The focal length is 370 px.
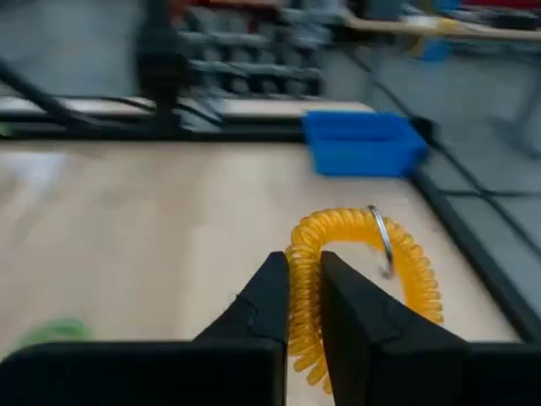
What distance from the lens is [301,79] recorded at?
214.7 cm

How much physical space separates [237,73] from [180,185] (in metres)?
1.763

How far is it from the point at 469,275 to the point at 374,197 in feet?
0.502

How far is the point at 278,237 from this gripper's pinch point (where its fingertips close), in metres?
0.306

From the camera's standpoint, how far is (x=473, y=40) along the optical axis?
200.4cm

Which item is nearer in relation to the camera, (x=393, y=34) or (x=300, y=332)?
(x=300, y=332)

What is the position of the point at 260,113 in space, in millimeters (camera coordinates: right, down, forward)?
(-17, -161, 656)

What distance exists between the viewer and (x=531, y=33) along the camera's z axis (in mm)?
2017

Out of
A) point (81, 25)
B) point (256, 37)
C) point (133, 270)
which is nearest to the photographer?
point (133, 270)

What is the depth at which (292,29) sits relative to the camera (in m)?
2.014

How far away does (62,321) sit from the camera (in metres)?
0.305

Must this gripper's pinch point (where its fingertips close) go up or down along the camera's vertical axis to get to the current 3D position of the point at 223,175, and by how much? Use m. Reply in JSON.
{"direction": "up", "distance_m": 0.058}

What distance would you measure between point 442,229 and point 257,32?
6.260ft

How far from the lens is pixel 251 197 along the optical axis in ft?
1.559

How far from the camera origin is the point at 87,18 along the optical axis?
3.949 metres

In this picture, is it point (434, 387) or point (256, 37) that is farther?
point (256, 37)

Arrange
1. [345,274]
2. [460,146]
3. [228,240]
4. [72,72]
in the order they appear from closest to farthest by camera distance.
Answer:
[345,274] < [228,240] < [460,146] < [72,72]

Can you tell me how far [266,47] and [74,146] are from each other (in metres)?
1.719

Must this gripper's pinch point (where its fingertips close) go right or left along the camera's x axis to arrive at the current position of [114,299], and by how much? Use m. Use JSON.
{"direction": "left", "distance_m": 0.153}

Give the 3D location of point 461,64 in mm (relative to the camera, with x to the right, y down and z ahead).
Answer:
(2111, -1526, 4031)

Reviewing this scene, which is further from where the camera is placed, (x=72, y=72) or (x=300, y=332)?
(x=72, y=72)

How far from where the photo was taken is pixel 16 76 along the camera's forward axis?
511mm

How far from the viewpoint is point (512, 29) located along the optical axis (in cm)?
200.7

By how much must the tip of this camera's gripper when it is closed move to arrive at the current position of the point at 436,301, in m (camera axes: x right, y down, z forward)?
(0.041, 0.011, 0.001)

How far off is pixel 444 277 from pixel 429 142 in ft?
0.916

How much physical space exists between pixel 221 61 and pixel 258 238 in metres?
1.886

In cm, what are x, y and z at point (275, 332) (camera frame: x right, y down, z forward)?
(0.1, 2.2, 6.1)
